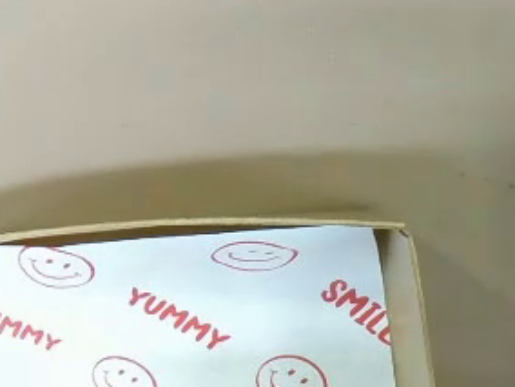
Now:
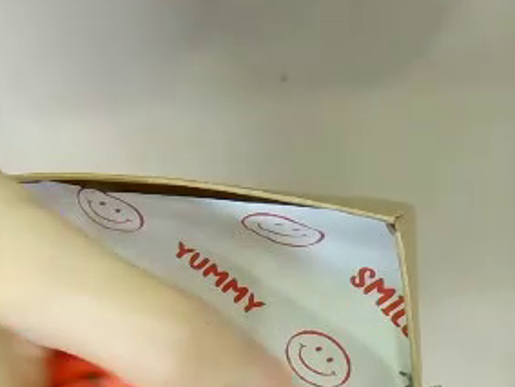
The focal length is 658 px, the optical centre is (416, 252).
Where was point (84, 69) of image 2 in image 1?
out of view
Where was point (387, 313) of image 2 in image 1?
moved
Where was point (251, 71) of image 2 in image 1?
out of view
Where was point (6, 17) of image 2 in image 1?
out of view
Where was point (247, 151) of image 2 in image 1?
out of view
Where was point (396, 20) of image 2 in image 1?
out of view
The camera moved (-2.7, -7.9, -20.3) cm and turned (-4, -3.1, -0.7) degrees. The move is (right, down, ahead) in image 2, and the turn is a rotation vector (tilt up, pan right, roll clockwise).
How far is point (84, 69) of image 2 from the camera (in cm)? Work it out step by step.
Match in image 1: out of view, so can't triangulate
Depth by eye ≈ 27.4 cm
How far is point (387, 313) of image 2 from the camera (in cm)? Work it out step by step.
Match in image 1: it moved, so can't triangulate
Depth by eye ≈ 14.1 cm
